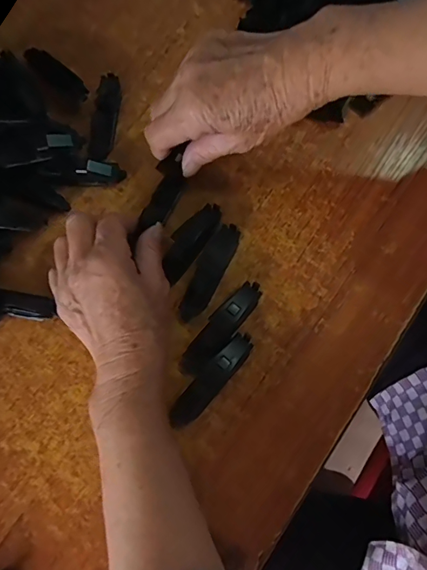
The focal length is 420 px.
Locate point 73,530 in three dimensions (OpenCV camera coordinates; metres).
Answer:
(-0.100, 0.175, 0.302)

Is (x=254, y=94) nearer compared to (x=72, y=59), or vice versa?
(x=254, y=94)

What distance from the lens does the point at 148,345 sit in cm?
28.4

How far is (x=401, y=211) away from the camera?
13.44 inches

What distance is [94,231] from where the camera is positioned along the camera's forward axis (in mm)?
306

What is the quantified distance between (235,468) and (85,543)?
0.389ft

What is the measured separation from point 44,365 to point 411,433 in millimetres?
359

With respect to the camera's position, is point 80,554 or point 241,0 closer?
point 80,554

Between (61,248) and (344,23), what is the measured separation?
0.237m

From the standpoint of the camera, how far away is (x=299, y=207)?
13.76 inches

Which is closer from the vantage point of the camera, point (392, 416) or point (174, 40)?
point (174, 40)

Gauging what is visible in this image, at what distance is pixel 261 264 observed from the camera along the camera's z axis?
1.115ft

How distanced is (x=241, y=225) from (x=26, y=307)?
0.183 metres

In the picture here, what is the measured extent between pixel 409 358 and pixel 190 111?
13.48 inches

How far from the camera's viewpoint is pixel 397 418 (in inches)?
17.45

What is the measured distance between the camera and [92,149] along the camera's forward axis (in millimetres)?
362

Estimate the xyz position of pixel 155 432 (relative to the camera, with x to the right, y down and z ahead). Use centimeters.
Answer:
(-3.7, 9.4, 26.9)

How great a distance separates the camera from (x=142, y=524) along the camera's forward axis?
24.2cm

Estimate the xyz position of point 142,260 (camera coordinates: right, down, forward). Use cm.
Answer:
(-5.3, -1.8, 31.5)

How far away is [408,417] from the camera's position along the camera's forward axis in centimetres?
43.3

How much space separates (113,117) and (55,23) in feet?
0.375

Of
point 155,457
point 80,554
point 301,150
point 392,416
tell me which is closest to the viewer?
point 155,457

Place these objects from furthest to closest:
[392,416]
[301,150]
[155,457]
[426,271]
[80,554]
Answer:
[392,416], [301,150], [426,271], [80,554], [155,457]
